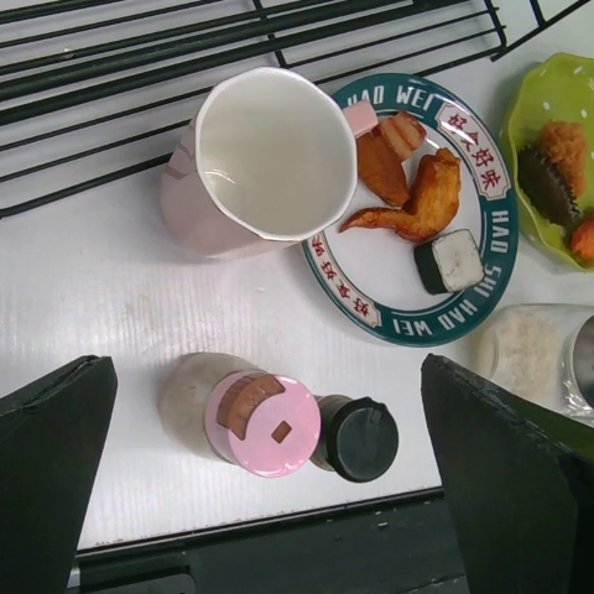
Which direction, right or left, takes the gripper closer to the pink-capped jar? left
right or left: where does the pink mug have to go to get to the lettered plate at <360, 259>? right
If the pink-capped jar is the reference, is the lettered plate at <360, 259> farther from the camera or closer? farther
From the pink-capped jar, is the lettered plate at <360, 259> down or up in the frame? up
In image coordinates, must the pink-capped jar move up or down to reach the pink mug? up
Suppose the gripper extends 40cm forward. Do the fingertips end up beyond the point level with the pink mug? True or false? True.
